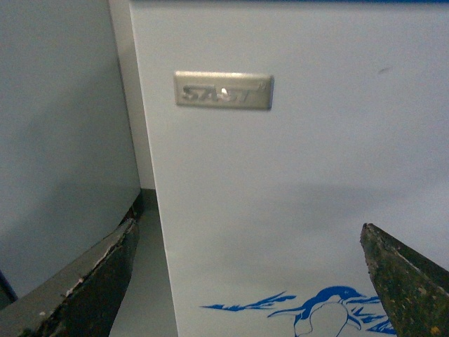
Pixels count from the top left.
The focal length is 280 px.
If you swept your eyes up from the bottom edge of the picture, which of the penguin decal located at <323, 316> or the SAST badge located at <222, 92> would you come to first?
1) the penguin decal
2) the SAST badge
1)
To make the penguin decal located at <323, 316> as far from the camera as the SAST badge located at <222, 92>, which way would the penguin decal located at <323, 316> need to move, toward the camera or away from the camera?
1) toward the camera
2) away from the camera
1)
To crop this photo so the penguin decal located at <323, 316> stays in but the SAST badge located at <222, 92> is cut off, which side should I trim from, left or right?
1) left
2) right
1)
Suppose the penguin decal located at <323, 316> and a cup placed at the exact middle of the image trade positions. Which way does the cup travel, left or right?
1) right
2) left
1)
